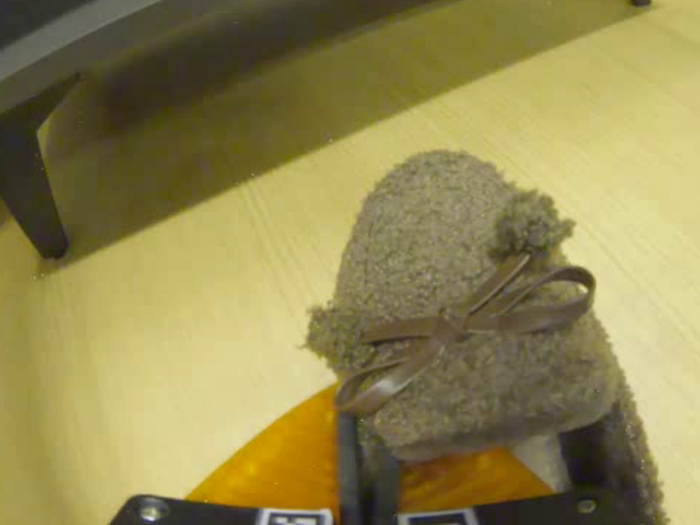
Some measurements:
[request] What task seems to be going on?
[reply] The gripper seems to be picking up or moving a fuzzy brown slipper.
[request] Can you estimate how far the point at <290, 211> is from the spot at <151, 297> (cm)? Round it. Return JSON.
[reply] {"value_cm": 8}
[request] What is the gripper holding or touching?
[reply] It seems to be holding or touching a fuzzy brown slipper with a bow.
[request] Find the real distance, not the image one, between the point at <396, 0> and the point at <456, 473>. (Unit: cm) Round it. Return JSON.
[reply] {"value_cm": 34}
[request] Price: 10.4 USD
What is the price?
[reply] The price is 10.4 USD.
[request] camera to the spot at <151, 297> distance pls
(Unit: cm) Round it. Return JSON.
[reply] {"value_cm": 19}
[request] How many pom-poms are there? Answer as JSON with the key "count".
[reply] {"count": 2}
